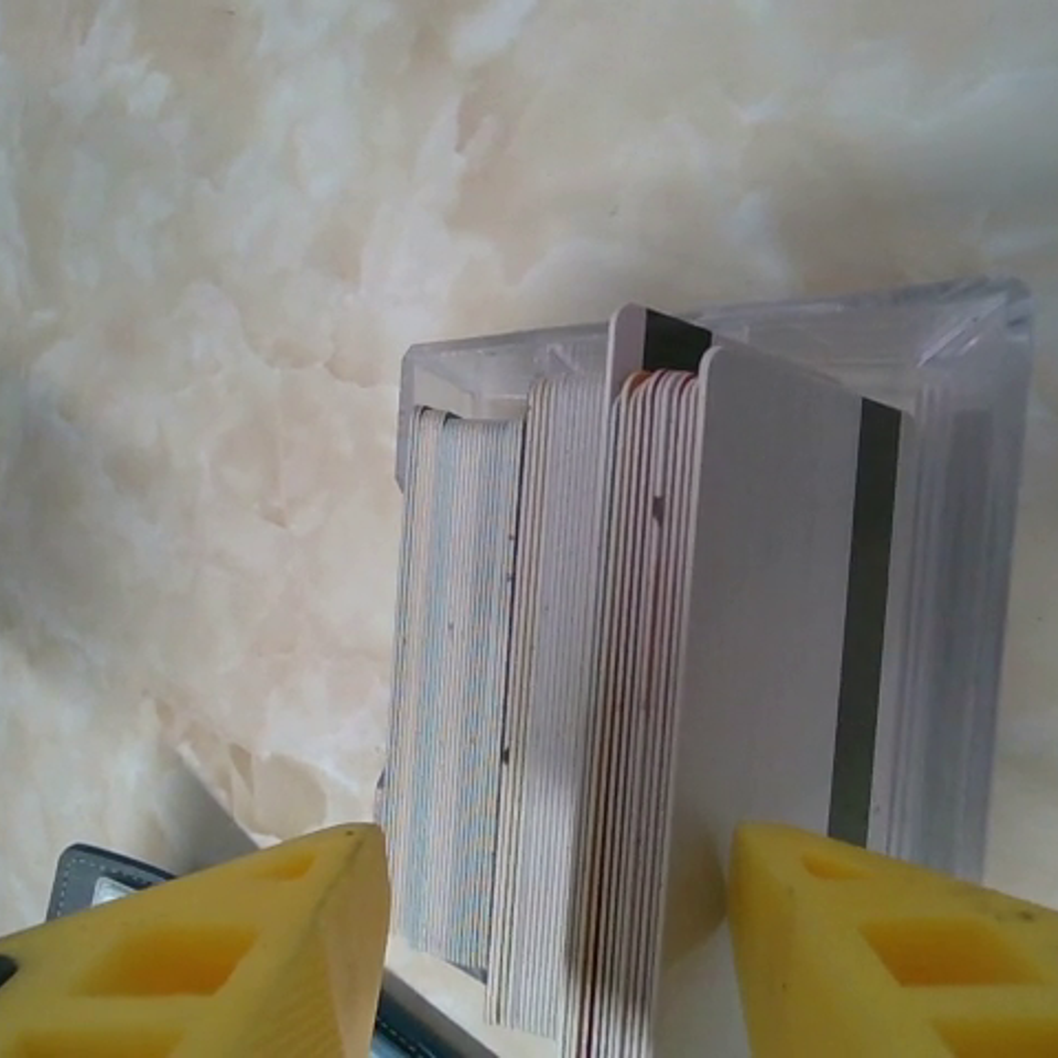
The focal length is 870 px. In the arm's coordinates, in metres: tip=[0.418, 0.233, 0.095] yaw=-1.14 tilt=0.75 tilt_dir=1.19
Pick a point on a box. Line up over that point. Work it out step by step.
Box: at (962, 441)
Going straight down, the gripper lands at: (579, 856)
Error right in the picture: about 0.032 m
Error up in the picture: about 0.055 m
Picture right, in the arm's axes = (cos(yaw), sin(yaw)) = (cos(-1.14), sin(-1.14)) = (0.418, -0.909)
Picture up, in the arm's axes = (-sin(yaw), cos(yaw)) = (0.909, 0.418)
Move = error right * picture right + error up * picture up = 0.032 * (0.418, -0.909) + 0.055 * (0.909, 0.418) = (0.063, -0.006) m
Goal = tip + move = (0.418, 0.233) + (0.063, -0.006) = (0.481, 0.227) m
Length of the move = sqrt(0.063^2 + (-0.006)^2) = 0.063 m
Already lined up (within 0.02 m)? 0.063 >= 0.02, so no
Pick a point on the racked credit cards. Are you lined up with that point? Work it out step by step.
Racked credit cards: at (730, 664)
Going straight down, the gripper lands at: (579, 856)
Error right in the picture: about 0.015 m
Error up in the picture: about 0.022 m
Picture right, in the arm's axes = (cos(yaw), sin(yaw)) = (cos(-1.14), sin(-1.14)) = (0.418, -0.909)
Picture up, in the arm's axes = (-sin(yaw), cos(yaw)) = (0.909, 0.418)
Move = error right * picture right + error up * picture up = 0.015 * (0.418, -0.909) + 0.022 * (0.909, 0.418) = (0.026, -0.004) m
Goal = tip + move = (0.418, 0.233) + (0.026, -0.004) = (0.444, 0.229) m
Length of the move = sqrt(0.026^2 + (-0.004)^2) = 0.026 m
Lined up (within 0.02 m)? 0.026 >= 0.02, so no
